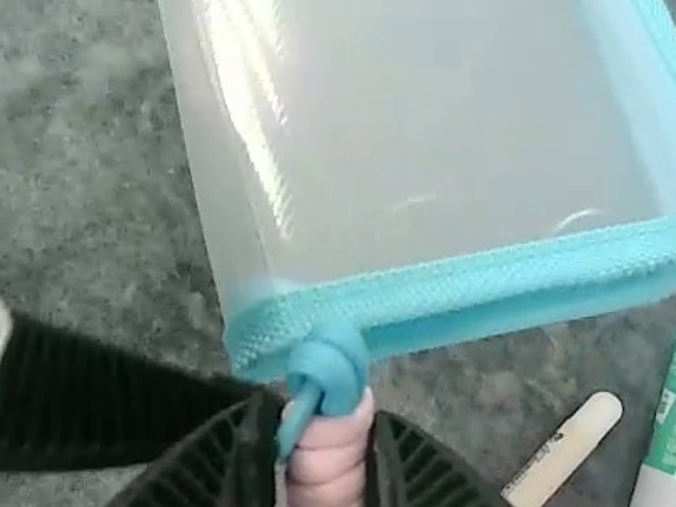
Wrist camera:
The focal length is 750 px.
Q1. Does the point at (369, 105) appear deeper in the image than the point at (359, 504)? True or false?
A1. True

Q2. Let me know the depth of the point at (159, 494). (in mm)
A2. Around 101 mm

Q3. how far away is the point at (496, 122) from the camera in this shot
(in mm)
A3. Around 239 mm

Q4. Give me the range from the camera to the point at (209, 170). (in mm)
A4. Around 230 mm

